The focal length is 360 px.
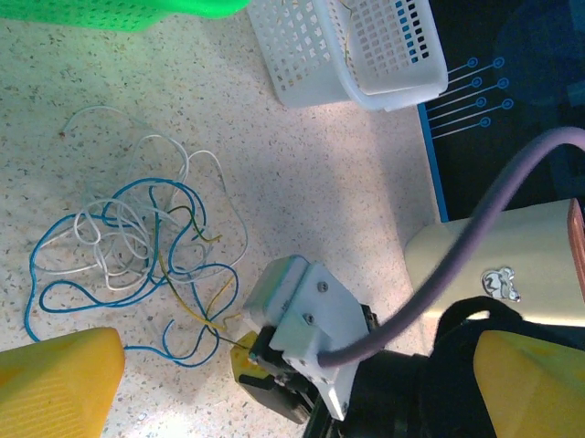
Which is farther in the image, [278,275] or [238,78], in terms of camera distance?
[238,78]

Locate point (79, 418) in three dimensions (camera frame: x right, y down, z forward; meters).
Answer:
(-0.047, 0.044, 0.078)

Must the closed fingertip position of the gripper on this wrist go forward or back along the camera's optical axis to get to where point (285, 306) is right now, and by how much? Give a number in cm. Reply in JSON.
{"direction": "forward", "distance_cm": 7.4}

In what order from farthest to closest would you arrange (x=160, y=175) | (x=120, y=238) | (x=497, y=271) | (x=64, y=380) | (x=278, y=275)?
(x=497, y=271) > (x=160, y=175) > (x=120, y=238) > (x=278, y=275) > (x=64, y=380)

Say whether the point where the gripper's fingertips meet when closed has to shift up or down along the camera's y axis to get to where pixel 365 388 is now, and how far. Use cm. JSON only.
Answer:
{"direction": "down", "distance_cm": 6.0}

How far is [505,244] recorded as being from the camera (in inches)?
16.76

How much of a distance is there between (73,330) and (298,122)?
0.287 meters

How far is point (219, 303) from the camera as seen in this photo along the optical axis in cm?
28.7

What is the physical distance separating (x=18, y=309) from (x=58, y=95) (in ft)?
0.439

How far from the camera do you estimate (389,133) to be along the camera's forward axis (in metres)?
0.548

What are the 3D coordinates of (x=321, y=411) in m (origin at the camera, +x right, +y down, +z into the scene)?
(0.016, 0.104, 0.190)

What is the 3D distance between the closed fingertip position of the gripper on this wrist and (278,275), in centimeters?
8.6

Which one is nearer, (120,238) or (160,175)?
(120,238)

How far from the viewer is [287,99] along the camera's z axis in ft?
1.183

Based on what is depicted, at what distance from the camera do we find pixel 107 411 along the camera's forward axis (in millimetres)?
89

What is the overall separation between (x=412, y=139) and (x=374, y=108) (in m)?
0.335

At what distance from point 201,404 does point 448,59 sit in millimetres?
690

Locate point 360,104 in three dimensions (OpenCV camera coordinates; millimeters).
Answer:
(56, -93, 291)

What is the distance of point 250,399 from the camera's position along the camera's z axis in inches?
11.52

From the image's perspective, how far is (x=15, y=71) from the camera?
21.2 centimetres

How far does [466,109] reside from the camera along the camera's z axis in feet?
2.121

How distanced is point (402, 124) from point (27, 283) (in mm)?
545

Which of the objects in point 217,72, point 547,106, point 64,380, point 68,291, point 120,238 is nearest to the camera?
point 64,380

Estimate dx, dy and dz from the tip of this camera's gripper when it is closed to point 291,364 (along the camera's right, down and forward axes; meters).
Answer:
(-0.002, 0.034, 0.071)

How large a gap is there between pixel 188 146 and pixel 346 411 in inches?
8.76

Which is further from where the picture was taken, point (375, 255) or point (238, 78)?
point (375, 255)

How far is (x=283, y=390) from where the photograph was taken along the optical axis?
8.46 inches
